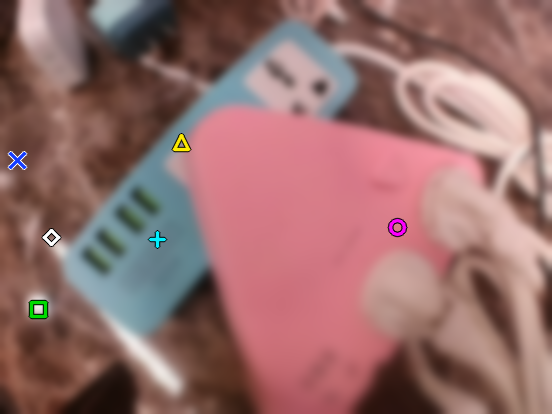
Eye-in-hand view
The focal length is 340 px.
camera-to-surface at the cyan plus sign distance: 12.7cm
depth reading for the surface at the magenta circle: 12.3cm
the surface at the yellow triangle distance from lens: 13.1cm
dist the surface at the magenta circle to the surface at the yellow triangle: 9.1cm
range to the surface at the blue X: 16.8cm
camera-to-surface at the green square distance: 14.9cm
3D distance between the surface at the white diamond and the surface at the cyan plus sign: 8.3cm
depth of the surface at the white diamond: 15.9cm
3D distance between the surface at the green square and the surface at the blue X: 9.3cm
